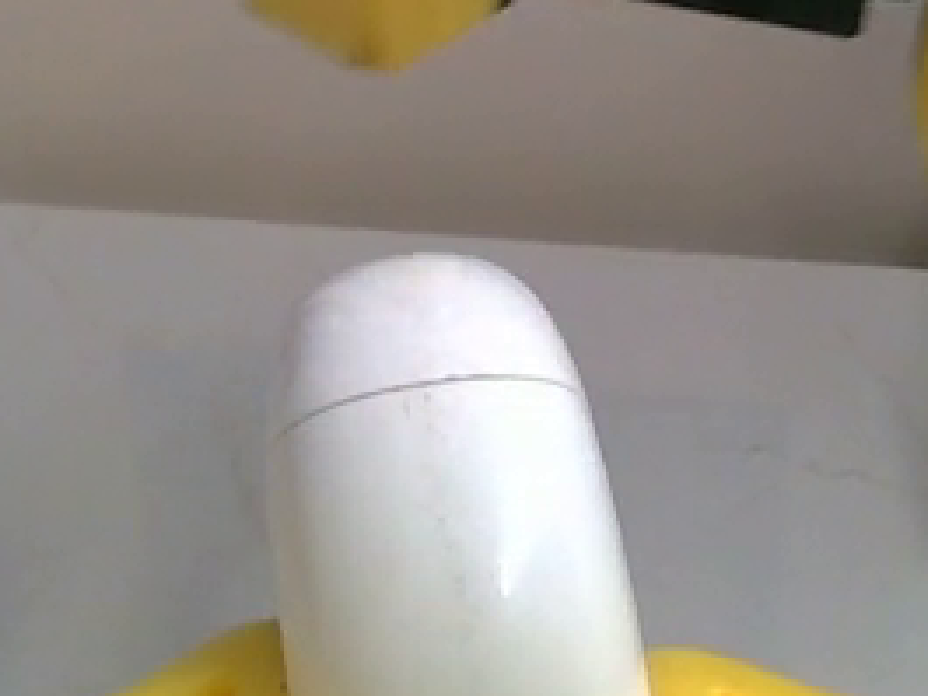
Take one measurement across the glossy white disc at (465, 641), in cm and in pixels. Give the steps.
Physical size: about 1.9 cm
Endpoints: (285, 667), (635, 617)
Size in the image = sqrt((635 - 285)^2 + (667 - 617)^2) = 354 px
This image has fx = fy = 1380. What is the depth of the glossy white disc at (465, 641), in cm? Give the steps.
Depth = focal length * physical size / size in the image = 1380 * 1.9 / 354 = 7.4 cm
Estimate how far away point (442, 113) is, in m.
0.772
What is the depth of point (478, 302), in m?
0.083
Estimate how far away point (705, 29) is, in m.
0.731
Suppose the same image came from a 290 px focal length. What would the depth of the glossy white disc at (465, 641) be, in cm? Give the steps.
Depth = focal length * physical size / size in the image = 290 * 1.9 / 354 = 1.6 cm
